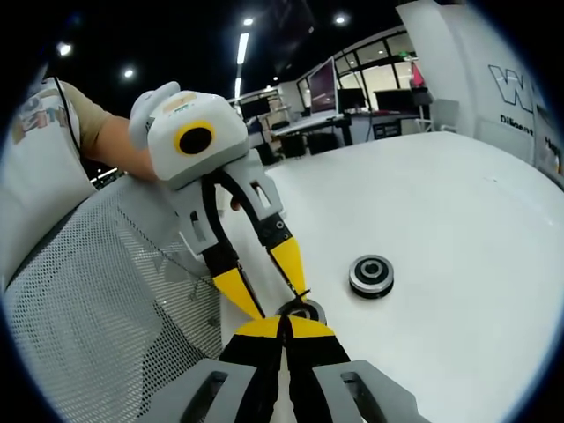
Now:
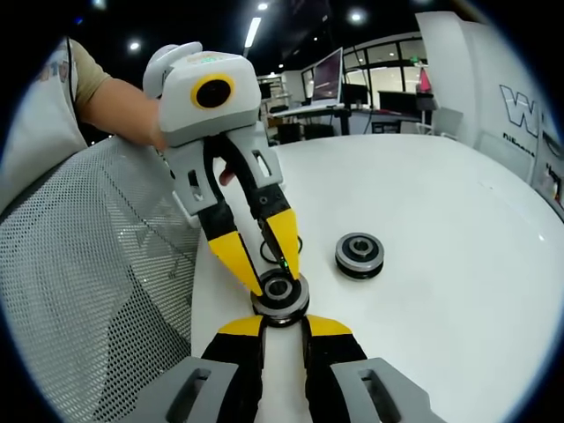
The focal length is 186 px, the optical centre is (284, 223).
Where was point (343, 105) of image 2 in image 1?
[342, 115]
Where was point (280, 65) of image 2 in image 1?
[275, 78]
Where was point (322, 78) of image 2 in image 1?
[317, 89]
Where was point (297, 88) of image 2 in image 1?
[295, 99]
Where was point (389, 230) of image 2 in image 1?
[398, 246]
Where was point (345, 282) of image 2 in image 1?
[359, 303]
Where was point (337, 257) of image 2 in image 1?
[351, 281]
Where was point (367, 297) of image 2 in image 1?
[380, 315]
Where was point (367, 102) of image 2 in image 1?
[364, 105]
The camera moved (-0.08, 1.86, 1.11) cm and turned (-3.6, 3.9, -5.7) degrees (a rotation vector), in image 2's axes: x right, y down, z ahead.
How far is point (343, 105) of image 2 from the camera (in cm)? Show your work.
Same point in image 1: (342, 115)
Lens distortion: too large to triangulate
Depth ≈ 53.9 cm
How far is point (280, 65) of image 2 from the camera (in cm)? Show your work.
Same point in image 1: (275, 78)
Lens distortion: too large to triangulate
Depth ≈ 332.0 cm
